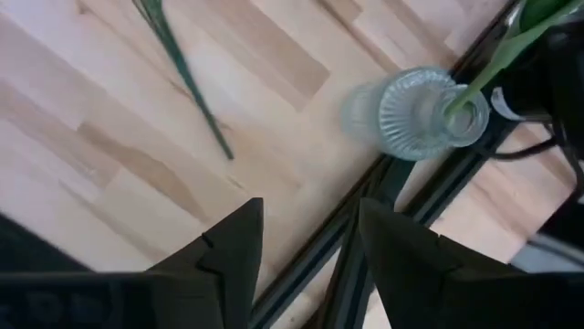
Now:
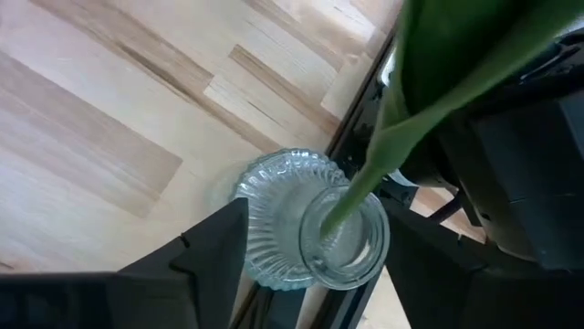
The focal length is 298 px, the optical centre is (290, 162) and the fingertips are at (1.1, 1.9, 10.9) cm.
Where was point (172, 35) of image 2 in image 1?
out of view
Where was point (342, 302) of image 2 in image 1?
[443, 184]
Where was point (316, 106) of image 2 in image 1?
[440, 42]
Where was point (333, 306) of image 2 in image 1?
[435, 185]
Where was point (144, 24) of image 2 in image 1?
out of view
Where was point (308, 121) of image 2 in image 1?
[431, 54]
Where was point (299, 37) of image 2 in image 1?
out of view
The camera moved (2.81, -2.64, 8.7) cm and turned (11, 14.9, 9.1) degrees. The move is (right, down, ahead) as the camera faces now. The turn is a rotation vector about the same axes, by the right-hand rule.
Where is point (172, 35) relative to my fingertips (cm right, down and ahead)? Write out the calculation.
Match in image 1: out of view, so can't triangulate
Depth by eye ≈ 20.4 cm
Right of the camera ≈ -8.2 cm
Down from the camera ≈ -8.8 cm
Offset = (right, down, depth) − fingertips = (-8.2, -8.8, 20.4) − (1.1, 1.9, 10.9) = (-9.3, -10.7, 9.5) cm
Would the fingertips close on that exact spot? no
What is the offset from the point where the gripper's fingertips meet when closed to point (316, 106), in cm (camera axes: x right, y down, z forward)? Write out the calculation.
Match in image 1: (440, 42)
Lens distortion: small, but the parallax is too slight for a reliable depth
Depth by eye ≈ 23.1 cm
Right of the camera = (x − centre x) × depth / focal length = (316 − 290) × 23.1 / 298 = 2.0 cm
Down from the camera = (y − centre y) × depth / focal length = (106 − 162) × 23.1 / 298 = -4.3 cm
Offset = (right, down, depth) − fingertips = (2.0, -4.3, 23.1) − (1.1, 1.9, 10.9) = (0.9, -6.2, 12.2) cm
Would the fingertips close on that exact spot? no
